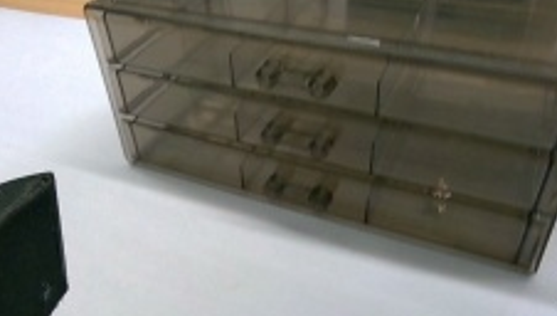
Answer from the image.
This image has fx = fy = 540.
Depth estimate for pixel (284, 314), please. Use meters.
roughly 0.242 meters
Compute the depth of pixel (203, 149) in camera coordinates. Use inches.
roughly 11.6 inches
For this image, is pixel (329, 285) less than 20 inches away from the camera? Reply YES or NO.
YES
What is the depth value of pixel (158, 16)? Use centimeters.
roughly 25.1 centimeters
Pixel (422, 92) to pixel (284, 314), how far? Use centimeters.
roughly 11.5 centimeters
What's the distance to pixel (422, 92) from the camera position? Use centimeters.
roughly 21.9 centimeters
